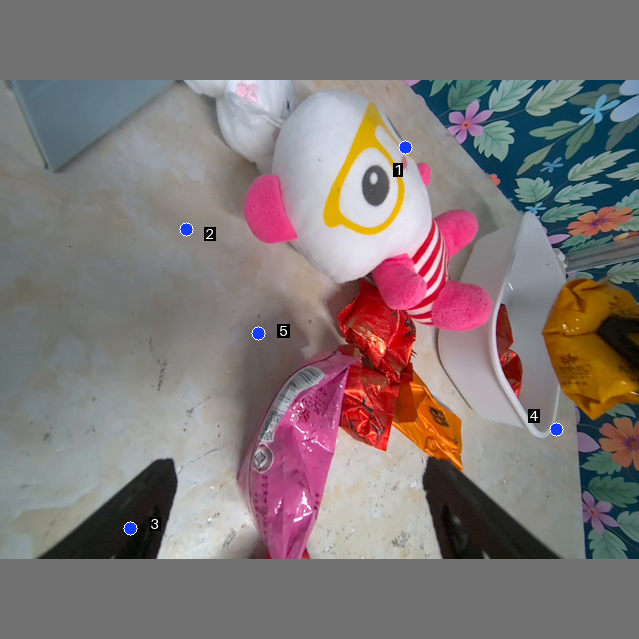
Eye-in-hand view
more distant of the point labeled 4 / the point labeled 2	point labeled 4
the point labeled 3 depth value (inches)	3
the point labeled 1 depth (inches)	7
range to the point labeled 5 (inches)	8
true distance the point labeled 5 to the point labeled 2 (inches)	3
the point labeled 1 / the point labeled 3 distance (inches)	9
